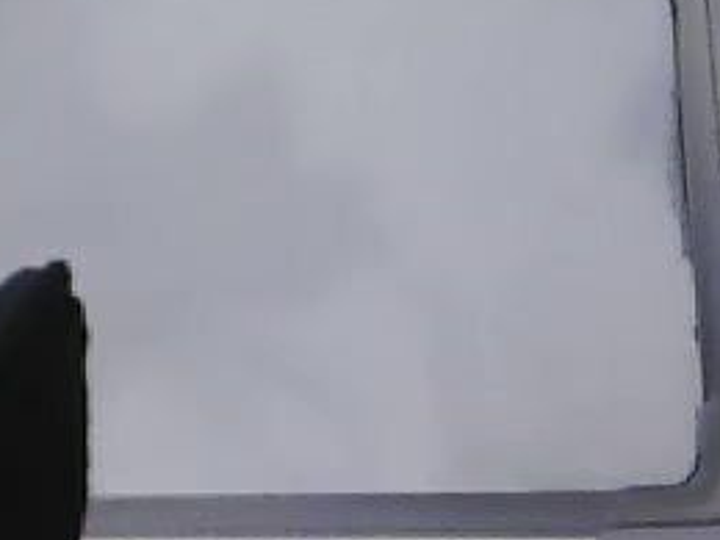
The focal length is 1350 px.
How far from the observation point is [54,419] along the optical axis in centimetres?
11.5

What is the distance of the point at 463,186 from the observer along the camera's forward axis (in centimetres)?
42.0

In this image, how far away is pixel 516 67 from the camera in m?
0.432

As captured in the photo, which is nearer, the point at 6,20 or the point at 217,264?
the point at 217,264

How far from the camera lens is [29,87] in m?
0.476

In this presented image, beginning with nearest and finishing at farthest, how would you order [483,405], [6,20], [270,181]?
[483,405] < [270,181] < [6,20]

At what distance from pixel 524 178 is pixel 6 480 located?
32.2 cm

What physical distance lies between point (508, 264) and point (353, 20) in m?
0.106

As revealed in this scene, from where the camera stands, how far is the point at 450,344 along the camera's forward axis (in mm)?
401

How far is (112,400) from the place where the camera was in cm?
42.1

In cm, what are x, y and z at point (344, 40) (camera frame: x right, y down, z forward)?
(-0.5, -7.7, 45.2)

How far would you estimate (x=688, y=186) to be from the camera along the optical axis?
1.299 ft

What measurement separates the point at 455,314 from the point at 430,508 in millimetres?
56

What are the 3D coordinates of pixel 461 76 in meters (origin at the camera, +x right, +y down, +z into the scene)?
(0.033, -0.062, 0.436)

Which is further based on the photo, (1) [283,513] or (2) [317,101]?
(2) [317,101]

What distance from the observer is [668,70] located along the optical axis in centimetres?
41.6

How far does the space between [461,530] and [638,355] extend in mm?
68

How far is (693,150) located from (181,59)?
0.584 feet

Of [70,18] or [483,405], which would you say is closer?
[483,405]

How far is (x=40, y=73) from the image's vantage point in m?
0.477

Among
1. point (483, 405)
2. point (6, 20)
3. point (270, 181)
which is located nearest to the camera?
point (483, 405)

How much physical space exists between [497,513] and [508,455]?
0.018 metres

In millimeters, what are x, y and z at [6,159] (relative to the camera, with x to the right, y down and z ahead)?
(-119, -38, 466)
